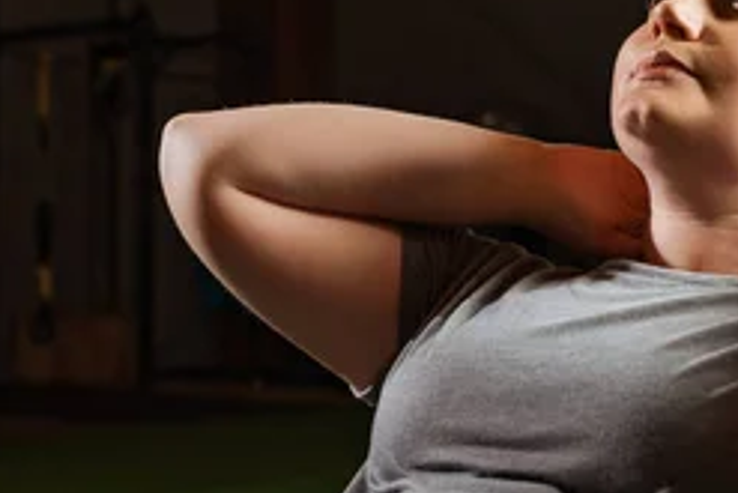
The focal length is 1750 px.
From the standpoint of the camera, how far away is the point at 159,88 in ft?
31.3

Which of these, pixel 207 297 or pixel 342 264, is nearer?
pixel 342 264

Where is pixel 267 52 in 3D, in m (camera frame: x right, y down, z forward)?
(-0.56, -1.08, 9.73)

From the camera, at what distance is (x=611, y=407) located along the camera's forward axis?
1.01 meters

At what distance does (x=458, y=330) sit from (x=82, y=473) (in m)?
4.04

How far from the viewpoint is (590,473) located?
100 centimetres

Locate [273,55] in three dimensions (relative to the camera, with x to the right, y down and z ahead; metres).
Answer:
(-0.54, -1.07, 9.82)

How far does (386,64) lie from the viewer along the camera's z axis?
9.85 metres

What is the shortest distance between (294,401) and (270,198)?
6.36 metres

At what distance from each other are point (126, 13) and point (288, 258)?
858 cm

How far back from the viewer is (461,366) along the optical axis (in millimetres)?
1100

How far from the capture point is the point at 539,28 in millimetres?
9264

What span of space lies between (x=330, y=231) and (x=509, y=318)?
0.16 meters

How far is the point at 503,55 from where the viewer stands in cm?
935

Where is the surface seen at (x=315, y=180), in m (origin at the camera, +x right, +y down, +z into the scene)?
(-0.04, -0.05, 1.20)

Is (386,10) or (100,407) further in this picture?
(386,10)

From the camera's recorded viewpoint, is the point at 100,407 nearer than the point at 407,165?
No

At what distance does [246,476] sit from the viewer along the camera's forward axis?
4996 mm

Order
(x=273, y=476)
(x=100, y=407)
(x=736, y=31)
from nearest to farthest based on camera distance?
(x=736, y=31) < (x=273, y=476) < (x=100, y=407)

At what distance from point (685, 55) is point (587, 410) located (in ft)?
0.74

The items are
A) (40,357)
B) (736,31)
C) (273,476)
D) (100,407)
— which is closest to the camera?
(736,31)

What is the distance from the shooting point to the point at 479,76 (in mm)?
9449

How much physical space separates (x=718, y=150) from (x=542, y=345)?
0.16 m
